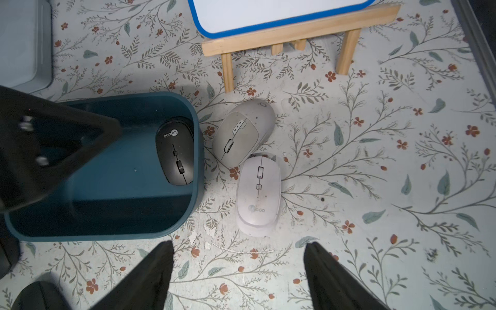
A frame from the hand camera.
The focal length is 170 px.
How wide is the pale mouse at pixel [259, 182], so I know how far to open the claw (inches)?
~2.2 inches
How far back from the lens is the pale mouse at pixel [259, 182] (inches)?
~9.0 inches
